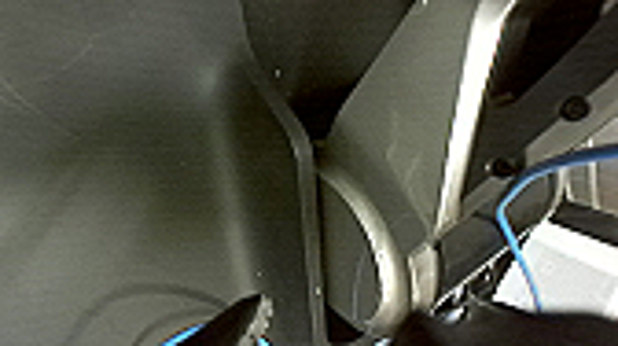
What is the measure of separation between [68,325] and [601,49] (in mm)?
245

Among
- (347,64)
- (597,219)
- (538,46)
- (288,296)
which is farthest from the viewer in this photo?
(597,219)

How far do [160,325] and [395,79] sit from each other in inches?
7.25

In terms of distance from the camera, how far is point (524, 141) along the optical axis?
0.389 ft

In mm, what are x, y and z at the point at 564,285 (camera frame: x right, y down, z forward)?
(581, 230, 732)

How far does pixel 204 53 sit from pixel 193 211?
0.087m

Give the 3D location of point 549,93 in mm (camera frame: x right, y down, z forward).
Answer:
(83, -30, 111)

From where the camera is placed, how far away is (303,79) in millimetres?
237

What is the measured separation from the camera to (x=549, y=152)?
0.391 ft

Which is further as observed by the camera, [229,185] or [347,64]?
[347,64]

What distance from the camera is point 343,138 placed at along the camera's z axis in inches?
6.60

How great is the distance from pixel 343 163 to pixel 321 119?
0.087 meters

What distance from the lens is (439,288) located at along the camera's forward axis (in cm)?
17.1

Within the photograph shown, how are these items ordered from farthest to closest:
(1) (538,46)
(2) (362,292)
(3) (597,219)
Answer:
(3) (597,219)
(2) (362,292)
(1) (538,46)

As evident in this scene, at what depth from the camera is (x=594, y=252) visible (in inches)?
28.87

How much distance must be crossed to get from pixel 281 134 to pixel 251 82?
3.4 cm

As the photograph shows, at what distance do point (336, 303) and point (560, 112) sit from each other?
15.8 centimetres

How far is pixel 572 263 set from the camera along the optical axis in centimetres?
74.6

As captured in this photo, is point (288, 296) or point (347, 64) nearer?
point (288, 296)

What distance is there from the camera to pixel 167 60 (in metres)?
0.166

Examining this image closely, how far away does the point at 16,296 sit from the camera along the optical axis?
0.489ft

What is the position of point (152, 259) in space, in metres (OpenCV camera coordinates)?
(-0.084, 0.043, 0.182)

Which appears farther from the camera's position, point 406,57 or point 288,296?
point 288,296
